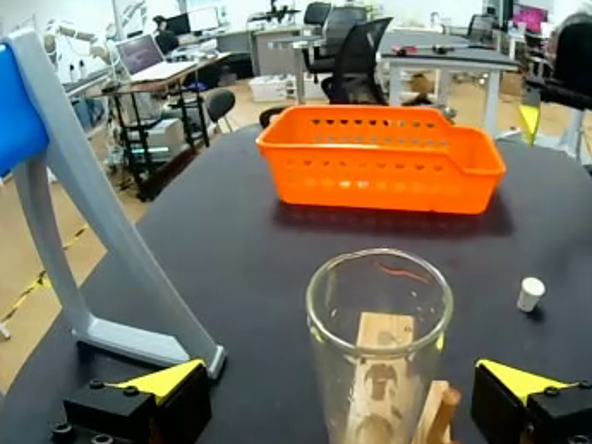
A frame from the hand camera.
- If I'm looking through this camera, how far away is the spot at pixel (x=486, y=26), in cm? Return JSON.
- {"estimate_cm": 365}
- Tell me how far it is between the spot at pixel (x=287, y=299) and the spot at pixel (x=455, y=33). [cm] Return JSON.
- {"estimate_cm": 489}
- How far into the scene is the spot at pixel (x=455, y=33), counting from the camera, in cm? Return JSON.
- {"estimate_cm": 397}
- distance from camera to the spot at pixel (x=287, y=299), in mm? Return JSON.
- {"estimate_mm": 331}
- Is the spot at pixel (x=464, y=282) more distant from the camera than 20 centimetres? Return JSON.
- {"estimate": true}
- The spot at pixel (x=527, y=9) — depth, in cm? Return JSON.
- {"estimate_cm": 359}
